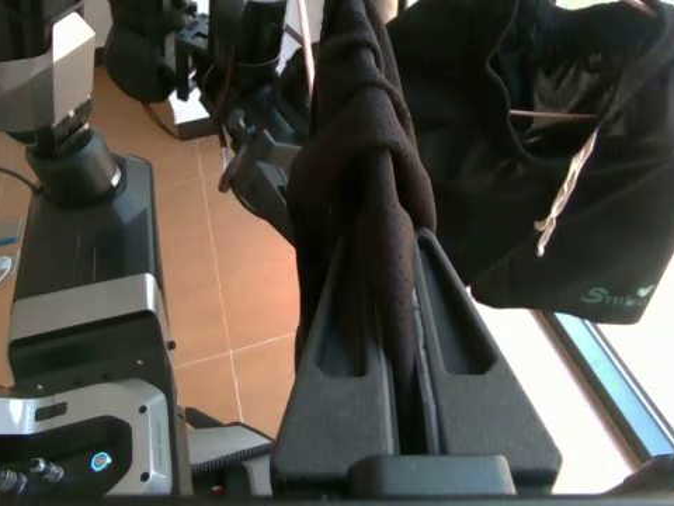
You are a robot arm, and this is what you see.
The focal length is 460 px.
From where the picture was taken, the spot at pixel (458, 30) is about 16 in away.
From where the picture was taken, the spot at pixel (663, 179) is about 18 in away.
From where the picture was taken, the spot at pixel (358, 40) is about 5 in away.
From where the picture was taken, the spot at pixel (594, 360) is about 51 in away.
From where the picture was taken, the spot at pixel (327, 163) is about 5 in away.
From where the picture was taken, the spot at pixel (482, 106) is about 18 in away.
The Euclidean distance from the spot at pixel (458, 30) to the spot at pixel (482, 106) measures 3 in.
